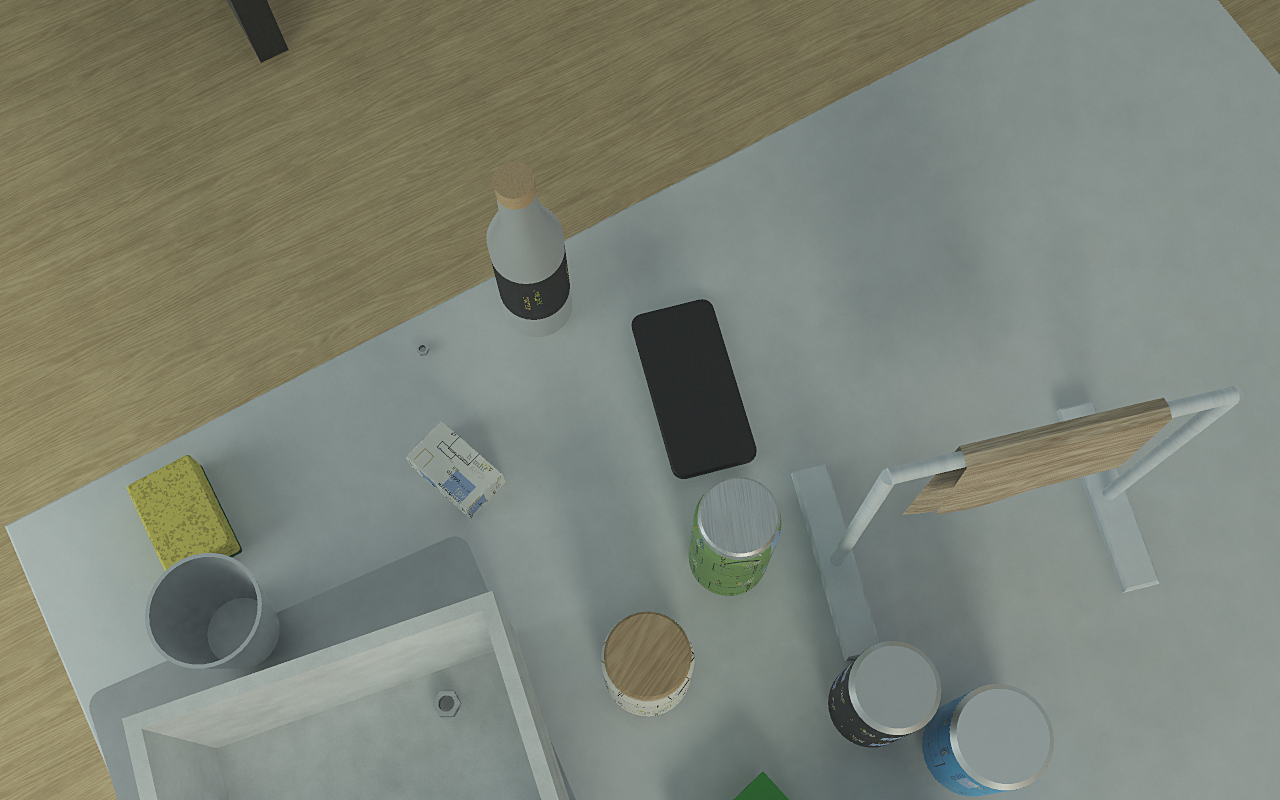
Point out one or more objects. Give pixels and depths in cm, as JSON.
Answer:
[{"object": "jar", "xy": [647, 663], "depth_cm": 98.4}, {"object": "sponge", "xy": [182, 513], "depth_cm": 108.9}]

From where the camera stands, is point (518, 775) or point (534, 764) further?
point (518, 775)

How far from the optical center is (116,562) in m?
1.111

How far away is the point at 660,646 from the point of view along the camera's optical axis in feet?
3.242

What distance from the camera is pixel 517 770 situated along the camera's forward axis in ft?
3.456

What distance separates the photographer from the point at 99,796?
66.65 inches

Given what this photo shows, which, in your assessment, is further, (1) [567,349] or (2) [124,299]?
(2) [124,299]

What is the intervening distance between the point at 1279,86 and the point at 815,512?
23.90 inches

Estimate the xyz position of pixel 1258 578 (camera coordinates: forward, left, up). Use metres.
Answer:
(1.103, -0.506, -0.146)

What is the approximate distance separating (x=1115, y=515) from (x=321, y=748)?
2.190 feet

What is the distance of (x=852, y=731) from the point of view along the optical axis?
101.4 centimetres

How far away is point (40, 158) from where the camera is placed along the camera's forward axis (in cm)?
198.4

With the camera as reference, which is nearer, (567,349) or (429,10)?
(567,349)

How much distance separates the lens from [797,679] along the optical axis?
42.45 inches

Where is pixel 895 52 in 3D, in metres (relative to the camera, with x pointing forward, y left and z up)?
(2.036, -0.386, 0.525)

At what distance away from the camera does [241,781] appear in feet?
3.450

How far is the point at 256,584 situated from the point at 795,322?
500 mm

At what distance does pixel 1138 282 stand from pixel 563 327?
0.508m
